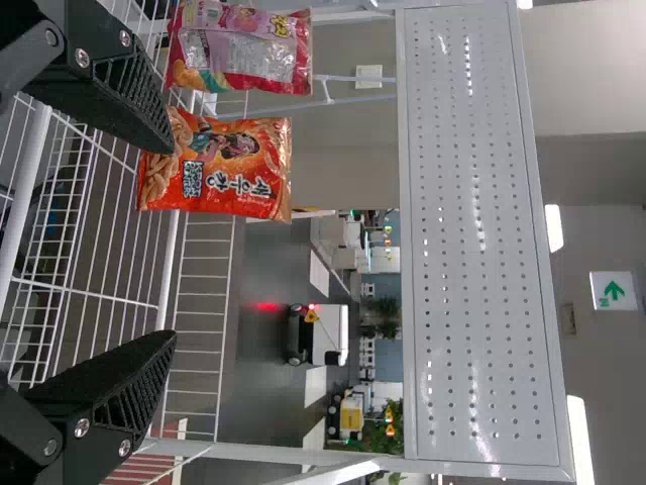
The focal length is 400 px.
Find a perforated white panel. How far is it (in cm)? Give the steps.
Pixel: (475, 243)
Edge pixels: (401, 242), (547, 239)
Size in pixels = √((547 − 401)² + (242 − 239)²) = 146 px
Physical size ≈ 19.5 cm
Depth = focal length × physical size / size in pixels = 400 × 19.5 / 146 = 53.4 cm
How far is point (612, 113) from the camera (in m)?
1.59
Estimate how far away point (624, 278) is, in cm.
227.0
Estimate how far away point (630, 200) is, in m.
2.15
